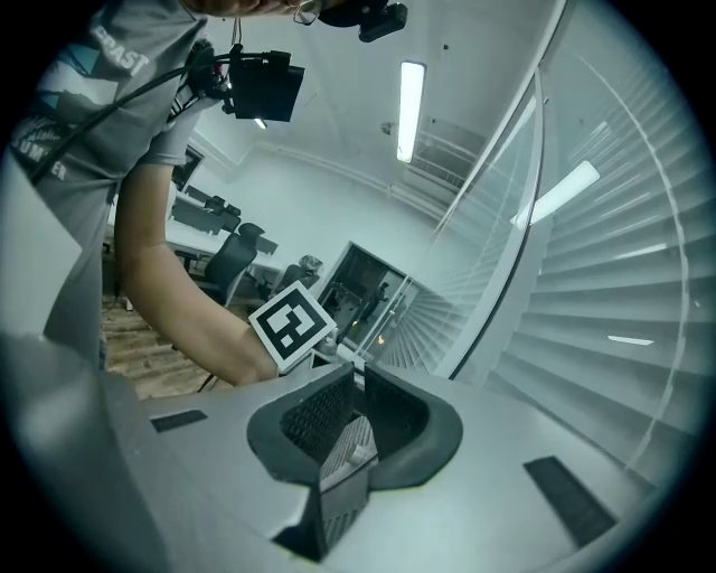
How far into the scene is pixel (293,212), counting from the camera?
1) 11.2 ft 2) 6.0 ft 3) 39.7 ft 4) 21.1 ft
1) 11.2 ft
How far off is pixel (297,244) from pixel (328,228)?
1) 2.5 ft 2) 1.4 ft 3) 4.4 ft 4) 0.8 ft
1) 2.5 ft
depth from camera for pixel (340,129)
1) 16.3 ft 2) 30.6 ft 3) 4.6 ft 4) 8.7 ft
4) 8.7 ft
